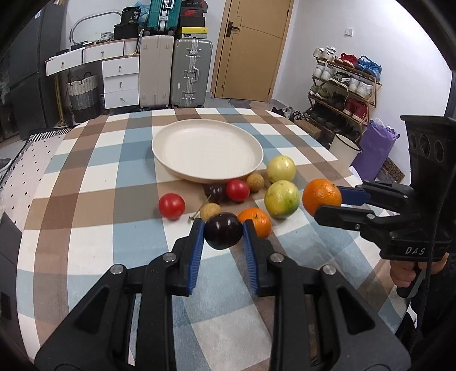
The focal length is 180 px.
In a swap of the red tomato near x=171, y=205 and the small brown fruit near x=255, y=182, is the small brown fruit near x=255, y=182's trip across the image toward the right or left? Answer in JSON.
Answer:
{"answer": "left"}
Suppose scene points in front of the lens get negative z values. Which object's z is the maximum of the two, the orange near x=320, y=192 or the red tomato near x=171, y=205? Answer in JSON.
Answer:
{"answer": "the orange"}
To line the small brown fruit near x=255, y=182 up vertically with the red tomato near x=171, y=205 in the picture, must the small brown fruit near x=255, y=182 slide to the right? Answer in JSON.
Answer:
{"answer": "no"}
